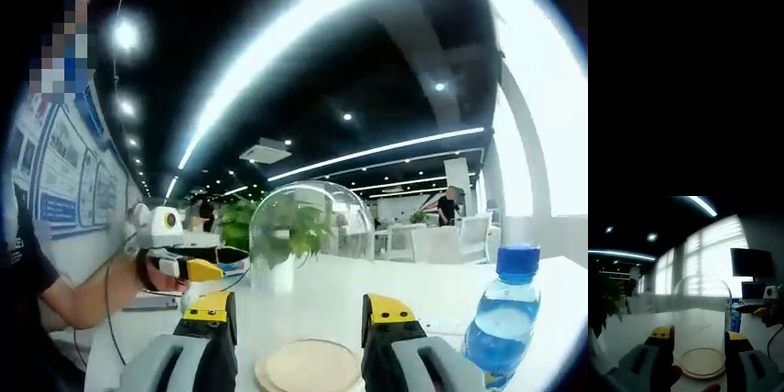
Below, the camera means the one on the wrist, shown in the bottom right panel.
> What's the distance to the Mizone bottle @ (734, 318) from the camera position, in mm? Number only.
332
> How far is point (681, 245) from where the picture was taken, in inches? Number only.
98.7
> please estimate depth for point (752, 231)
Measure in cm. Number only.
88.4
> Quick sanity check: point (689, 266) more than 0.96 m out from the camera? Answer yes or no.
yes
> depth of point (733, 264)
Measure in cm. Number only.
87.3
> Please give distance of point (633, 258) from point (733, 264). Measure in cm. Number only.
433.0
